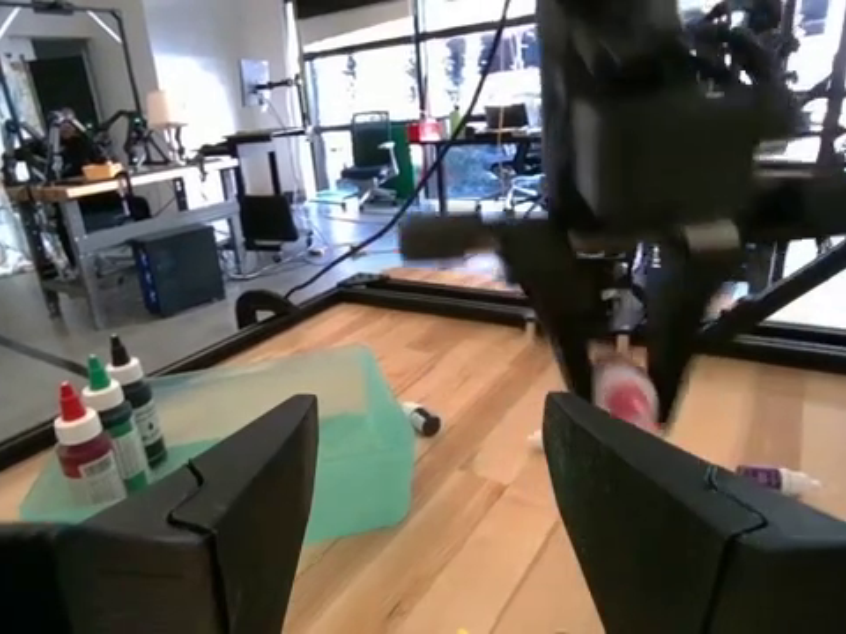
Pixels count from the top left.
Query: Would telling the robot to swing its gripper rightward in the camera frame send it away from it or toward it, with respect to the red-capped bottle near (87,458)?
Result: Away from it
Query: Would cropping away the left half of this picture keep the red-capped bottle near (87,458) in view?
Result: No
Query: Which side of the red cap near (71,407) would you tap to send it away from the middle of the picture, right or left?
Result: Right
